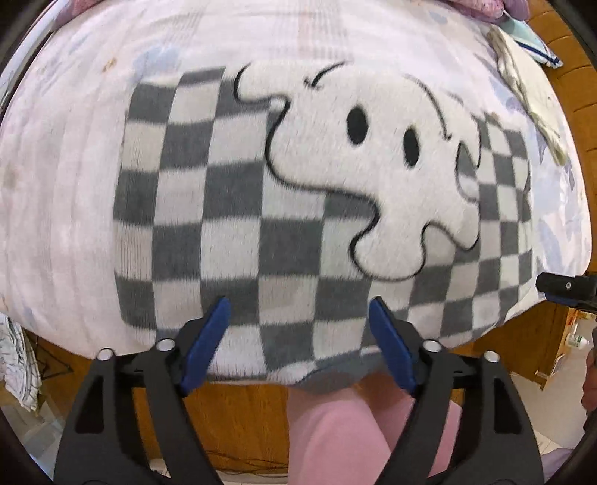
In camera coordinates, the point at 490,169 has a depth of 201 mm.
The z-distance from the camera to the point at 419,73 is 227 mm.
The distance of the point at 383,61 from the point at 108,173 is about 368 mm.
